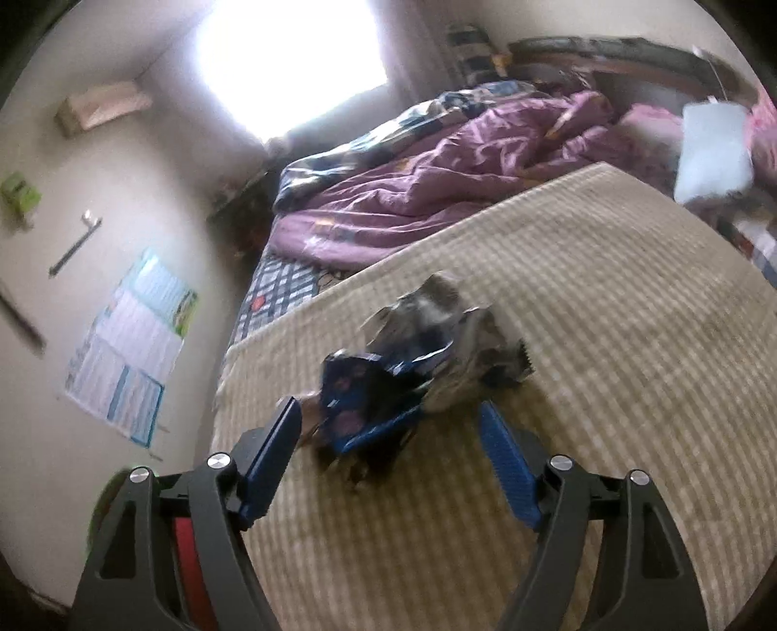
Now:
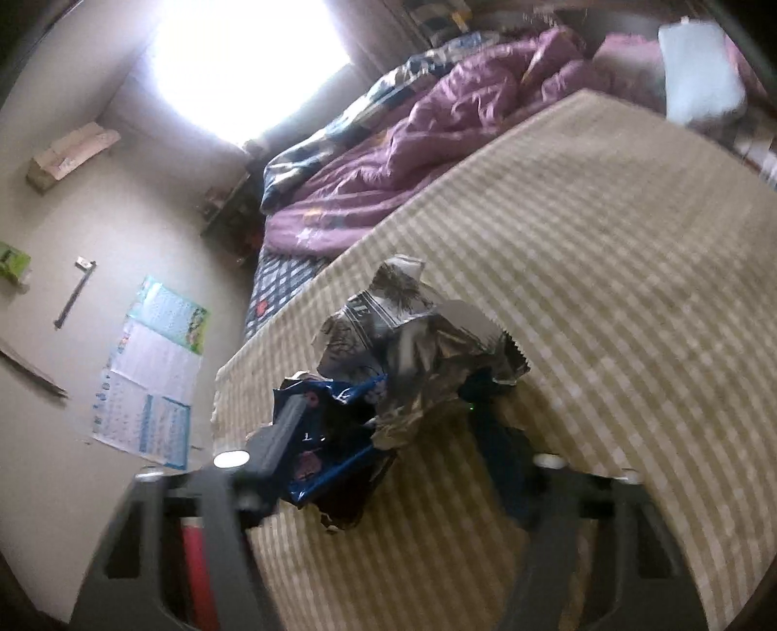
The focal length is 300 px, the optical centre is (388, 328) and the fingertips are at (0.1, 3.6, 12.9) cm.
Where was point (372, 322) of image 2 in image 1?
[419, 316]
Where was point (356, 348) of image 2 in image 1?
[405, 334]
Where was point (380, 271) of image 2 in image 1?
[429, 280]
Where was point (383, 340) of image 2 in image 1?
[427, 331]
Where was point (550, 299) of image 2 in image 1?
[553, 324]
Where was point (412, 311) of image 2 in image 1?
[452, 314]
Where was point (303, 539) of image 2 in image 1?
[313, 506]
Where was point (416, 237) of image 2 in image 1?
[448, 261]
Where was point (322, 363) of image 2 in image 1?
[375, 341]
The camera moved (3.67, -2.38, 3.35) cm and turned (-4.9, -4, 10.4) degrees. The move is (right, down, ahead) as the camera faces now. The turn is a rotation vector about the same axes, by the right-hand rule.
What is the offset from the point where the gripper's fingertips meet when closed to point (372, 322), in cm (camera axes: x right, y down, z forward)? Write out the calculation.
Match in image 1: (419, 316)
Lens distortion: small
Without the rotation = (419, 316) rotated by (4.9, 4, -10.4) degrees = (436, 283)
Disparity in x = 436 − 372 = 64 px
Pixels from centre = 436 − 388 = 48 px
Depth = (focal length × move right − pixels from centre × move ahead) / disparity = (300 × 3.67 − 48 × 3.35) / 64 = (1101 − 160.8) / 64 = 940.2 / 64 = 14.7 cm
Right of the camera = (x − centre x) × depth / focal length = (372 − 388) × 14.7 / 300 = -0.8 cm
Down from the camera = (y − centre y) × depth / focal length = (322 − 328) × 14.7 / 300 = -0.3 cm
Offset = (right, down, depth) − fingertips = (-0.8, -0.3, 14.7) − (0.1, 3.6, 12.9) = (-0.9, -3.9, 1.8) cm
Between the fingers? no
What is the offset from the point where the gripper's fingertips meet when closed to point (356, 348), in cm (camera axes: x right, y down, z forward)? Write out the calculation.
Match in image 1: (405, 334)
Lens distortion: small
Without the rotation = (405, 334) rotated by (4.9, 4, -10.4) degrees = (425, 303)
Disparity in x = 425 − 356 = 69 px
Pixels from centre = 425 − 388 = 37 px
Depth = (focal length × move right − pixels from centre × move ahead) / disparity = (300 × 3.67 − 37 × 3.35) / 69 = (1101 − 123.95) / 69 = 977.05 / 69 = 14.2 cm
Right of the camera = (x − centre x) × depth / focal length = (356 − 388) × 14.2 / 300 = -1.5 cm
Down from the camera = (y − centre y) × depth / focal length = (348 − 328) × 14.2 / 300 = 0.9 cm
Offset = (right, down, depth) − fingertips = (-1.5, 0.9, 14.2) − (0.1, 3.6, 12.9) = (-1.6, -2.7, 1.3) cm
Between the fingers? no
